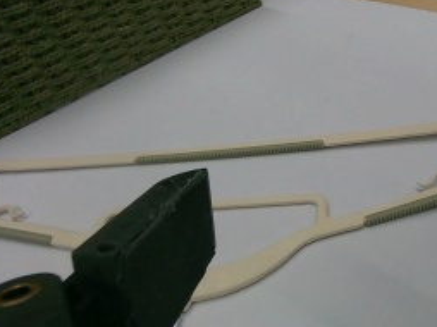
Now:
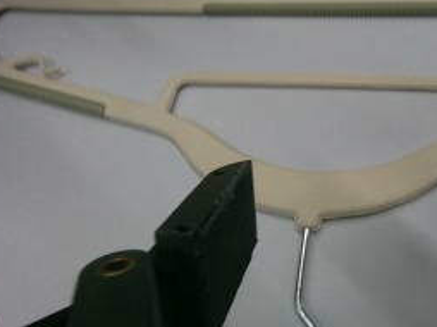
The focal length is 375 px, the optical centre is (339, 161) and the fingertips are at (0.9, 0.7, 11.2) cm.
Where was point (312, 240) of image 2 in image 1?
[183, 319]
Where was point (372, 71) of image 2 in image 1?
[245, 195]
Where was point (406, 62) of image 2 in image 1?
[269, 186]
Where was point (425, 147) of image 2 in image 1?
[271, 244]
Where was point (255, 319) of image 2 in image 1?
out of view
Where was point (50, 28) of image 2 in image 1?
[23, 183]
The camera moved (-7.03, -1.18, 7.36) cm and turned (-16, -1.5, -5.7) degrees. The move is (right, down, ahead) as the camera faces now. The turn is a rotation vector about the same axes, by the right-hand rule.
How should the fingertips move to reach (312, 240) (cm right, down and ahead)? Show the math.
Match in image 1: (183, 319)
Lens distortion: small
Without the rotation = (183, 319) rotated by (16, 1.5, 5.7) degrees = (196, 191)
Disparity in x = 196 - 312 = -116 px
Pixels from centre = 196 - 339 = -143 px
Depth = (focal length · move right - pixels from centre · move ahead) / disparity = (375 · (-7.03) - (-143) · 7.36) / (-116) = (-2636.25 - (-1052.48)) / (-116) = -1583.77 / (-116) = 13.7 cm
Right of the camera = (x - centre x) · depth / focal length = (312 - 339) · 13.7 / 375 = -1.0 cm
Down from the camera = (y - centre y) · depth / focal length = (240 - 161) · 13.7 / 375 = 2.9 cm
Offset = (right, down, depth) - fingertips = (-1.0, 2.9, 13.7) - (0.9, 0.7, 11.2) = (-1.9, 2.2, 2.5) cm
Between the fingers? no
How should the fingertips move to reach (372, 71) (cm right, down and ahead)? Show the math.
Match in image 1: (245, 195)
Lens distortion: small
Without the rotation = (245, 195) rotated by (16, 1.5, 5.7) degrees = (256, 80)
Disparity in x = 256 - 372 = -116 px
Pixels from centre = 256 - 339 = -83 px
Depth = (focal length · move right - pixels from centre · move ahead) / disparity = (375 · (-7.03) - (-83) · 7.36) / (-116) = (-2636.25 - (-610.88)) / (-116) = -2025.37 / (-116) = 17.5 cm
Right of the camera = (x - centre x) · depth / focal length = (372 - 339) · 17.5 / 375 = 1.5 cm
Down from the camera = (y - centre y) · depth / focal length = (71 - 161) · 17.5 / 375 = -4.2 cm
Offset = (right, down, depth) - fingertips = (1.5, -4.2, 17.5) - (0.9, 0.7, 11.2) = (0.6, -4.9, 6.3) cm
Between the fingers? no
